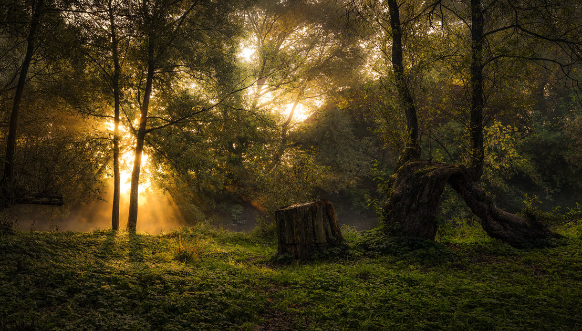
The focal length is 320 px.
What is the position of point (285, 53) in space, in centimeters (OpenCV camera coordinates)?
(-39, -765, 2184)

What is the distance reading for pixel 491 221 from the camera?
801 centimetres

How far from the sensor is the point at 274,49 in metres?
22.2

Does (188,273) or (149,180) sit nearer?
(188,273)

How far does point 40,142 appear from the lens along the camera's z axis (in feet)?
30.3

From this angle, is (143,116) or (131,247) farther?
(143,116)

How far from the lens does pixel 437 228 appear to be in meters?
7.74

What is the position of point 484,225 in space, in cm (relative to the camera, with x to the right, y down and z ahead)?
(485, 151, 808)

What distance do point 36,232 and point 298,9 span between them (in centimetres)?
1935

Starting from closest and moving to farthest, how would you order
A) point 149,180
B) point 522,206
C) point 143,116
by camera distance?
1. point 143,116
2. point 149,180
3. point 522,206

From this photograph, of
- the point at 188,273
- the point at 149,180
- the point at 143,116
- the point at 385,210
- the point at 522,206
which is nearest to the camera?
the point at 188,273

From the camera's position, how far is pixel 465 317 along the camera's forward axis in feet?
13.0

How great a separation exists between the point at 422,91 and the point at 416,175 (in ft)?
7.51

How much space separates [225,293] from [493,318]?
11.8ft

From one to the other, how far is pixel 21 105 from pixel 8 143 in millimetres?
5369

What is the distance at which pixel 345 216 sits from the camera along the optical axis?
27401mm

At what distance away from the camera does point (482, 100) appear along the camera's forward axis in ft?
29.2

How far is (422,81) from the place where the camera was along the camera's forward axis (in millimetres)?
9636

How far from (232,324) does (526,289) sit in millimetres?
4260

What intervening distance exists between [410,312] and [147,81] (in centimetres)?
1248

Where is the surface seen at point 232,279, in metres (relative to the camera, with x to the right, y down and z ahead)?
(-1.04, 2.02, 5.59)

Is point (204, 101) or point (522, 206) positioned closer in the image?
point (204, 101)

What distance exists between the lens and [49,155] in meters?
8.77
